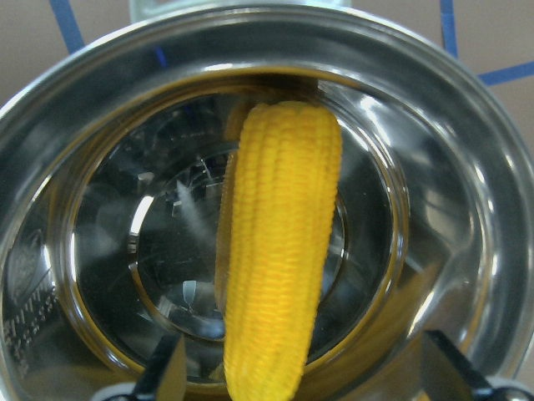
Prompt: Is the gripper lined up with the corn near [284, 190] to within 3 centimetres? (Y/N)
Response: N

